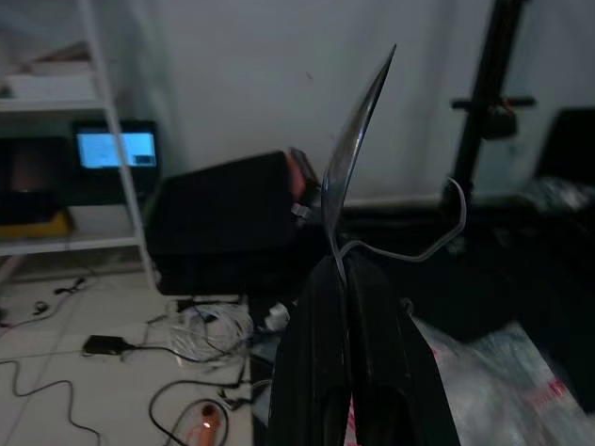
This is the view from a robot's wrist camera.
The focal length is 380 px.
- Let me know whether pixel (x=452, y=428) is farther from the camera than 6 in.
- no
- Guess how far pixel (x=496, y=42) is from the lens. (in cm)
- 110.8 cm
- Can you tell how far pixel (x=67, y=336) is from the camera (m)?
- 1.121 m
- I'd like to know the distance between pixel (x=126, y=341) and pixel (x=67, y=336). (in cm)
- 18.3 cm
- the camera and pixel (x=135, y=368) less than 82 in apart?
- yes
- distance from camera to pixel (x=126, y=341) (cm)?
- 110.2 cm
